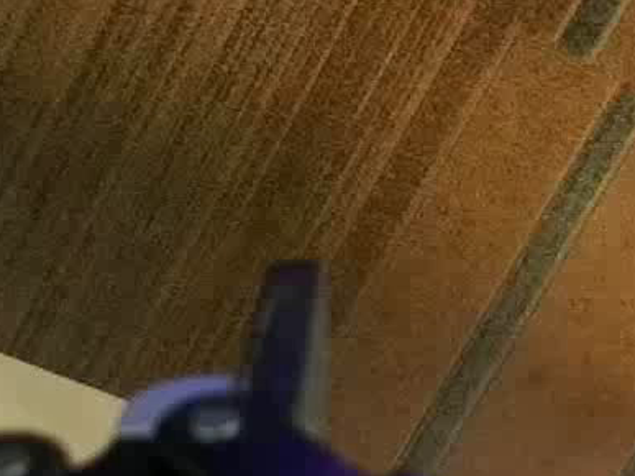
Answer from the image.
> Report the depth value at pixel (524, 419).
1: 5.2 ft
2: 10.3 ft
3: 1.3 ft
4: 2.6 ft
1
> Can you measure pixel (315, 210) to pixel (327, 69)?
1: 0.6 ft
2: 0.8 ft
1
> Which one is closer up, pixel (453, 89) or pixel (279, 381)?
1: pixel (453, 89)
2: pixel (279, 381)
2
